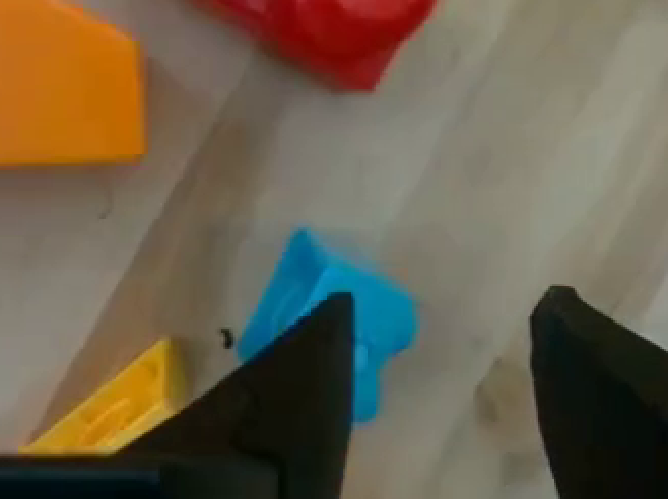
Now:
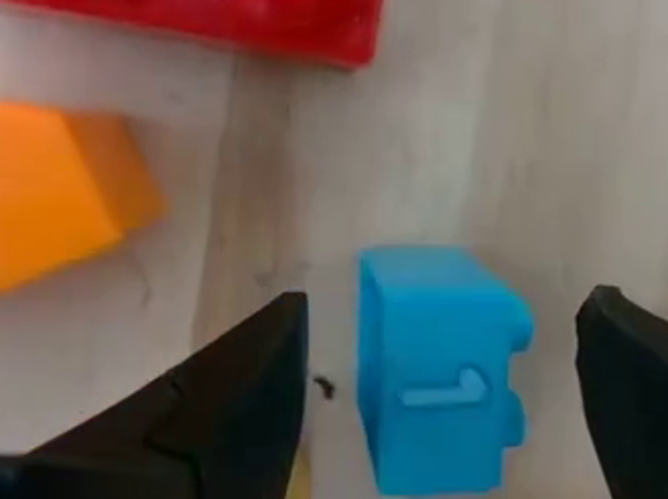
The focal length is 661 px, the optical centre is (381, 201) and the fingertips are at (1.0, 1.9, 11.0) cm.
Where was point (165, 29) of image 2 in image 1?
[229, 9]
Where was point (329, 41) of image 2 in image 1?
[345, 68]
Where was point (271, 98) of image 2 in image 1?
[273, 92]
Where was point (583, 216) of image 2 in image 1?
[477, 256]
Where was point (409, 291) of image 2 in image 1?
[341, 277]
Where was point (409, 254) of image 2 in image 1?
[340, 248]
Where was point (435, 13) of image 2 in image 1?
[420, 73]
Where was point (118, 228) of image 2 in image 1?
[143, 148]
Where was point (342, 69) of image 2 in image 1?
[333, 90]
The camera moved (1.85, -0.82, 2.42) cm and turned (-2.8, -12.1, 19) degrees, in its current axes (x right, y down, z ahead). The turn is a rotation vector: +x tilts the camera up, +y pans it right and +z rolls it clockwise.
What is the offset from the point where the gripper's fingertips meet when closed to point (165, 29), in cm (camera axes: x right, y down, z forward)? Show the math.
Match in image 1: (229, 9)
Lens distortion: small
Corrected for the turn = (229, 9) rotated by (2.8, 12.1, -19) degrees = (310, 18)
Parallax in x = 310 - 165 = 145 px
Pixels from centre = 310 - 381 = -71 px
Depth = (focal length × move right - pixels from centre × move ahead) / parallax = (661 × 1.85 - (-71) × 2.42) / 145 = (1222.85 - (-171.82)) / 145 = 1394.67 / 145 = 9.6 cm
Right of the camera = (x - centre x) × depth / focal length = (165 - 381) × 9.6 / 661 = -3.1 cm
Down from the camera = (y - centre y) × depth / focal length = (29 - 201) × 9.6 / 661 = -2.5 cm
Offset = (right, down, depth) - fingertips = (-3.1, -2.5, 9.6) - (1.0, 1.9, 11.0) = (-4.1, -4.4, -1.4) cm
Would the fingertips close on that exact spot? no
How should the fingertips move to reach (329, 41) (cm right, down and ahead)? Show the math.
Match in image 1: (345, 68)
Lens distortion: small
Corrected for the turn = (345, 68) rotated by (2.8, 12.1, -19) degrees = (436, 30)
Parallax in x = 436 - 329 = 107 px
Pixels from centre = 436 - 381 = 55 px
Depth = (focal length × move right - pixels from centre × move ahead) / parallax = (661 × 1.85 - 55 × 2.42) / 107 = (1222.85 - 133.1) / 107 = 1089.75 / 107 = 10.2 cm
Right of the camera = (x - centre x) × depth / focal length = (329 - 381) × 10.2 / 661 = -0.8 cm
Down from the camera = (y - centre y) × depth / focal length = (41 - 201) × 10.2 / 661 = -2.5 cm
Offset = (right, down, depth) - fingertips = (-0.8, -2.5, 10.2) - (1.0, 1.9, 11.0) = (-1.8, -4.4, -0.8) cm
Would the fingertips close on that exact spot? no
